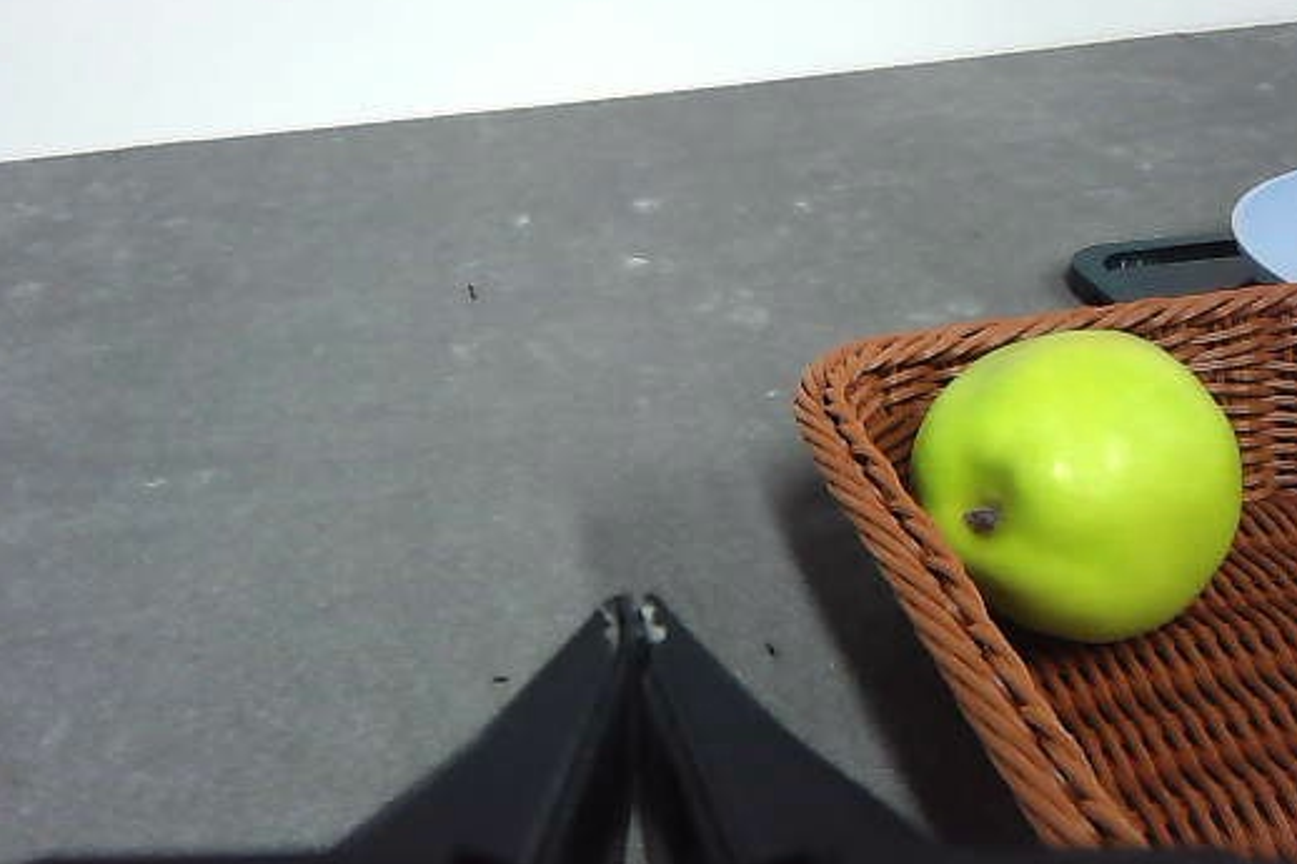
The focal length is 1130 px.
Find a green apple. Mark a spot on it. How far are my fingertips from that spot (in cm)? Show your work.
Where the fingertips would meet: at (632, 634), depth: about 13.3 cm
Green apple: at (1077, 459), depth: about 24.7 cm
Forward = object depth - fingertip depth = 24.7 - 13.3 = 11.4 cm
Right of the fingertips: about 9.6 cm
Down from the fingertips: about -1.5 cm
Straight-line distance = sqrt(forward^2 + right^2 + down^2) = sqrt(11.4^2 + 9.6^2 + (-1.5)^2) = 15.0 cm
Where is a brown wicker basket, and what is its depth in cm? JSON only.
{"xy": [1250, 727], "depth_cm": 25.9}
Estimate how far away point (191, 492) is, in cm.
39.2
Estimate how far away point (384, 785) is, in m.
0.278
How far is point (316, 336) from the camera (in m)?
0.488
